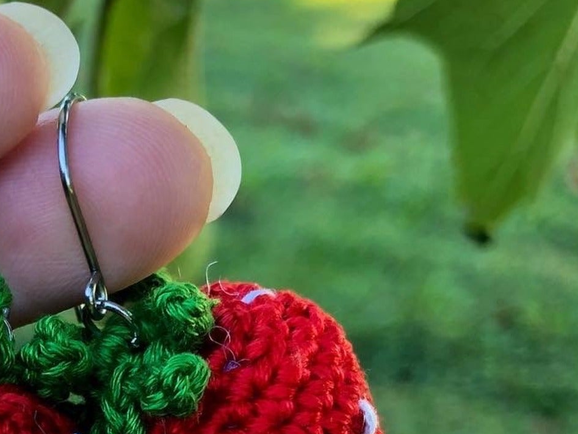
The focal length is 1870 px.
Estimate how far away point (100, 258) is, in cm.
17.8
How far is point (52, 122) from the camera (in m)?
0.181
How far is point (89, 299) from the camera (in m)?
0.178
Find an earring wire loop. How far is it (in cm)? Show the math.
Pixel: (96, 279)
Edges: (61, 102), (130, 342)
Span in the image = √((130 - 61)² + (342 - 102)²) = 250 px
Physical span ≈ 2.4 cm
Depth = focal length × physical span / span in the image = 1870 × 2.4 / 250 = 18.0 cm
